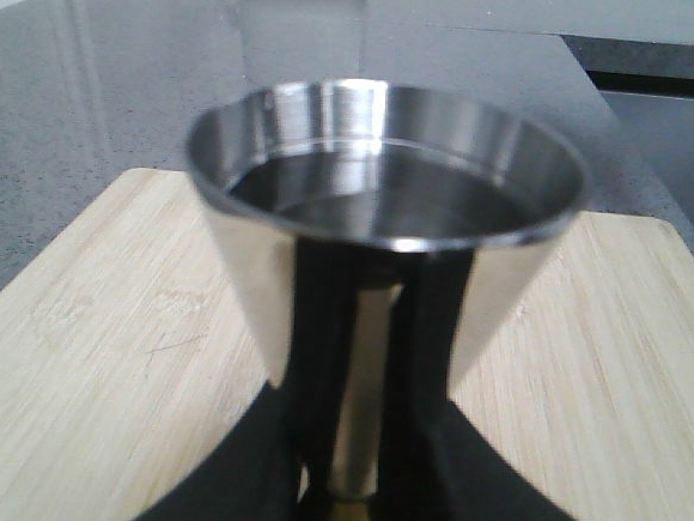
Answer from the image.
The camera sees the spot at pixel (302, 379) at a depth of 0.067 m.
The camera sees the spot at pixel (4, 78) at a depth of 0.465 m.
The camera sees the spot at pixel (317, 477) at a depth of 0.077 m.
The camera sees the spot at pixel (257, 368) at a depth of 0.196 m.
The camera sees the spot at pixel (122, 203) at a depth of 0.280 m.
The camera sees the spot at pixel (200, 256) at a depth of 0.247 m.
